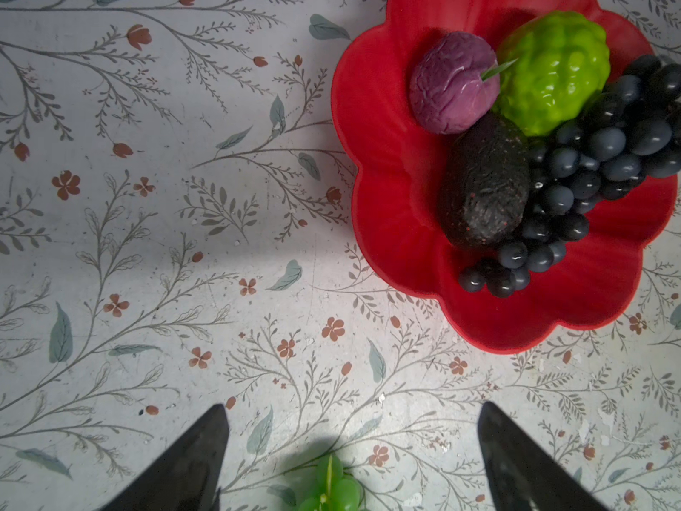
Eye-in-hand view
1. Is the gripper to the left of the purple ball in the image?
yep
2. Is the petalled red plastic bowl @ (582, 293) less than 0.09 m from the gripper's fingertips?
nope
3. Check the distance from my fingertips to the bumpy lime-green fruit. Give it in metres. A rough figure will do. Just the number.
0.22
4. Distance from the jaw tips to the purple ball along the approach axis? Give it in metres. A rough figure will do. Just the number.
0.14
